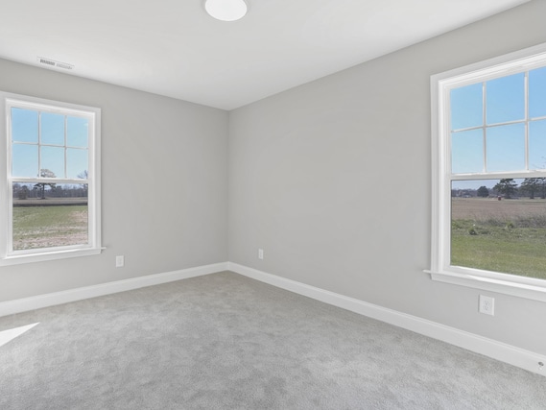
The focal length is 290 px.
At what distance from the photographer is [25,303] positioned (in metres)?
2.89

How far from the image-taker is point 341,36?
2510 mm

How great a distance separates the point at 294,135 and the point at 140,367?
2880 millimetres

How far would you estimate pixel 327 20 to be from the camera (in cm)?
228

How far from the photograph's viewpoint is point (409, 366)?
209 cm

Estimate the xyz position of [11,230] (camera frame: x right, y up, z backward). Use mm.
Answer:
(-2658, -263, -2841)

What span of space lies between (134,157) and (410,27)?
3.25 m

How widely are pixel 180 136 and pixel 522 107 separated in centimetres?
367

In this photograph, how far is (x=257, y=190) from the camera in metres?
4.24

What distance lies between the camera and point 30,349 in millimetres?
2156

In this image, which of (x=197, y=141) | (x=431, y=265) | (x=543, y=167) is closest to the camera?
(x=543, y=167)

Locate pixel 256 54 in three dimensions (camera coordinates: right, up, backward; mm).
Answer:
(-162, 1441, -2793)

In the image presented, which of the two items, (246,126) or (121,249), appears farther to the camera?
(246,126)

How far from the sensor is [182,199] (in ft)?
13.6

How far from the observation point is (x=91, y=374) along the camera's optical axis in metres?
1.88

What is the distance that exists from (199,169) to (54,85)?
1946 mm

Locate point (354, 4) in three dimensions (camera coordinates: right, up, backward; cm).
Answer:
(57, 142, -209)

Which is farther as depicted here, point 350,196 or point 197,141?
point 197,141

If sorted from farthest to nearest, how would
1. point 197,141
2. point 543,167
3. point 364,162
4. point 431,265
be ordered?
point 197,141, point 364,162, point 431,265, point 543,167

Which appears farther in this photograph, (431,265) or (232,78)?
(232,78)

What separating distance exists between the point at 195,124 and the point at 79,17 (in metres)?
2.16

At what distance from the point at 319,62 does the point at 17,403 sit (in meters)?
3.49

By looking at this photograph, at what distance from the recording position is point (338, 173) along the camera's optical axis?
324 cm
